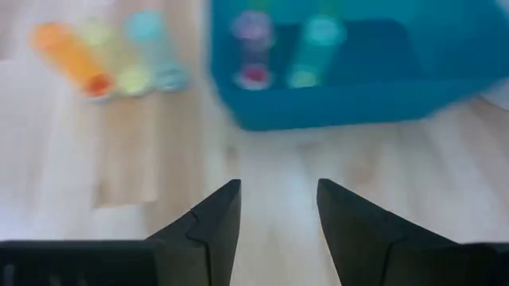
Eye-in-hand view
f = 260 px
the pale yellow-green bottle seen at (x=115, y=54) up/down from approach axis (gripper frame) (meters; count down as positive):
-0.05
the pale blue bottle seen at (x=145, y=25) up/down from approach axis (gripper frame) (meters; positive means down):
-0.07
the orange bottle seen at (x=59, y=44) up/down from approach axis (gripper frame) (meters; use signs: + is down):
-0.06
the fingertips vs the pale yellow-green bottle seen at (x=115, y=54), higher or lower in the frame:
lower
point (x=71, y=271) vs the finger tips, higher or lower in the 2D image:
lower
